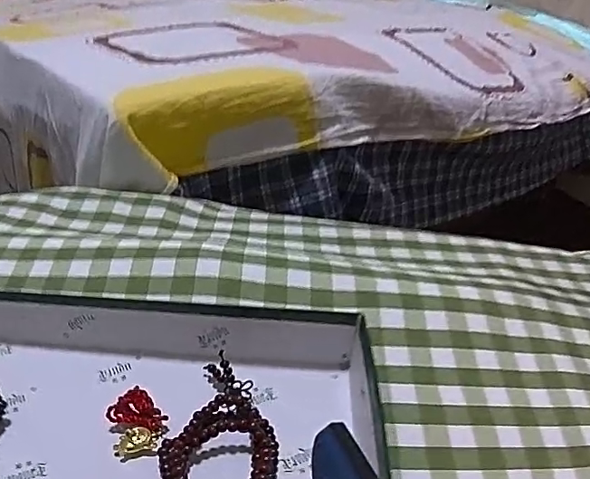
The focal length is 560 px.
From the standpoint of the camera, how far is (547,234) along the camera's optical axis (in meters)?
1.449

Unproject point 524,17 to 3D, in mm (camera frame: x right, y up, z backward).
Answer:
(690, 630, -1411)

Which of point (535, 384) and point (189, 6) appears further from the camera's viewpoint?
point (189, 6)

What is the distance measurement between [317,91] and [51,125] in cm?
29.6

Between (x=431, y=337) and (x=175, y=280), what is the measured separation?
0.534 ft

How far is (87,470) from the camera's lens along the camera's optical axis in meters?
0.221

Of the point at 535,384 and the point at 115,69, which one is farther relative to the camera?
the point at 115,69

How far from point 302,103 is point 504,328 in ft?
1.074

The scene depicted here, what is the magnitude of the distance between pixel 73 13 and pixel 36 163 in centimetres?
52.2

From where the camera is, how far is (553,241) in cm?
143.4

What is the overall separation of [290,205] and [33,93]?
332mm

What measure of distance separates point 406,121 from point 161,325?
1.665 ft

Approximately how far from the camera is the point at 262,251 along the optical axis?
1.242ft

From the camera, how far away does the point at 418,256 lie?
0.442 metres

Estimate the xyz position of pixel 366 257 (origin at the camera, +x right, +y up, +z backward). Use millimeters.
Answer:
(56, -13, -432)

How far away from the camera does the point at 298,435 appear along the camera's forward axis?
0.836 ft

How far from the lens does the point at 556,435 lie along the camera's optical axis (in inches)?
10.64

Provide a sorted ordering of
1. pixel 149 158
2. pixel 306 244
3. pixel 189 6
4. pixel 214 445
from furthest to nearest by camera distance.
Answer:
pixel 189 6
pixel 149 158
pixel 306 244
pixel 214 445

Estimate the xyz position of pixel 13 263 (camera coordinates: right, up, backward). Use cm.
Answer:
(-19.5, -1.5, -35.2)

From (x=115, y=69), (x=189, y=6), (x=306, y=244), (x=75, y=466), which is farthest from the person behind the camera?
(x=189, y=6)

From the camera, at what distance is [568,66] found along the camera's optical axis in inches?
43.98

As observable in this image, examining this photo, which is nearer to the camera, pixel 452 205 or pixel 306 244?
pixel 306 244

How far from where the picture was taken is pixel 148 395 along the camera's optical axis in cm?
24.8
